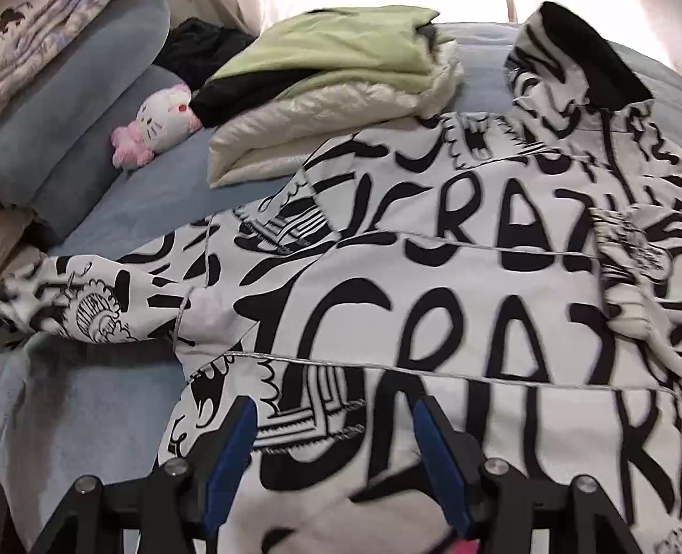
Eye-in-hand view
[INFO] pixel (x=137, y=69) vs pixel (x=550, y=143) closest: pixel (x=550, y=143)
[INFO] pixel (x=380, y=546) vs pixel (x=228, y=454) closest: pixel (x=228, y=454)
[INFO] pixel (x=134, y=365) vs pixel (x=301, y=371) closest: pixel (x=301, y=371)
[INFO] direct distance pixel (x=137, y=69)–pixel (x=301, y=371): 849mm
